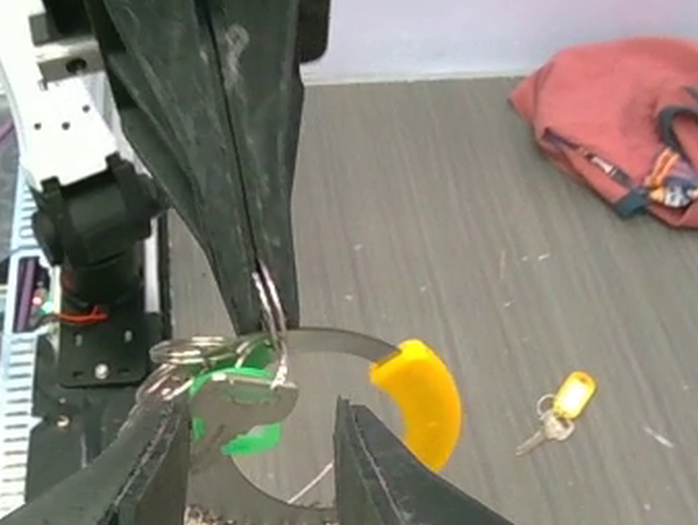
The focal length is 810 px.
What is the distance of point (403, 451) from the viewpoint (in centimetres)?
11.3

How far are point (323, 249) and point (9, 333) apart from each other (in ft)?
0.905

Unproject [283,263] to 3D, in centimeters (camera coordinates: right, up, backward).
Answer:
(-1.5, 0.0, -18.4)

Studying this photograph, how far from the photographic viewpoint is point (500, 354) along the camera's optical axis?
2.210ft

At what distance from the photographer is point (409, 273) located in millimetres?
715

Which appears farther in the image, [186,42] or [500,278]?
[500,278]

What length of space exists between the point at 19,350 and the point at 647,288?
53.5cm

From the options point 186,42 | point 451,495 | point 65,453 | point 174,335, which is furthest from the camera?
point 174,335

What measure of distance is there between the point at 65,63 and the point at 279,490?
42.9cm

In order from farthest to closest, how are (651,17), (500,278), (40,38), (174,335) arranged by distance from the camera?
(651,17)
(500,278)
(174,335)
(40,38)

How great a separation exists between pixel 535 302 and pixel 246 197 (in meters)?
0.564

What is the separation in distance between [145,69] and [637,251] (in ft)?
2.176

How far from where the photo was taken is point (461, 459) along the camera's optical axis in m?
0.611

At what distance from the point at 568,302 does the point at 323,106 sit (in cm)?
31.3

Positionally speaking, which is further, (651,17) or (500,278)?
(651,17)

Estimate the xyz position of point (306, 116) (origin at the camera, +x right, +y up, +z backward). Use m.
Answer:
(-0.044, 0.145, -0.826)

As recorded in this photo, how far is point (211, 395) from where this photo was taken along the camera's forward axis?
0.601 ft

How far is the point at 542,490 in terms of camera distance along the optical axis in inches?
23.71

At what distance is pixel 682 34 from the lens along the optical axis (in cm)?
96.4

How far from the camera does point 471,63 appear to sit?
3.110 ft

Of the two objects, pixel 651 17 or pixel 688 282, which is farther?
pixel 651 17

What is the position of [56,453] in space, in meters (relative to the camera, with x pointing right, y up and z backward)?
(-0.216, -0.141, -0.575)

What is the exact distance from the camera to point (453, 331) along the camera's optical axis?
682 millimetres
